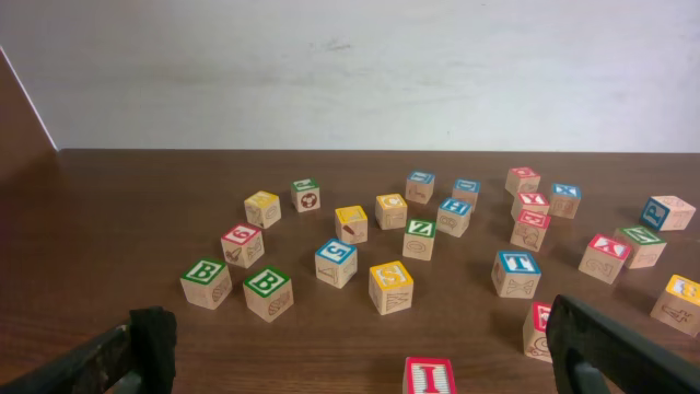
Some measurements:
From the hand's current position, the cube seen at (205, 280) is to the left.
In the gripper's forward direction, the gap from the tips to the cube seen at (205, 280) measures 17.1 centimetres.
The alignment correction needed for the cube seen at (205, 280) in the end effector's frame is 12.4 centimetres to the left and 12.6 centimetres down.
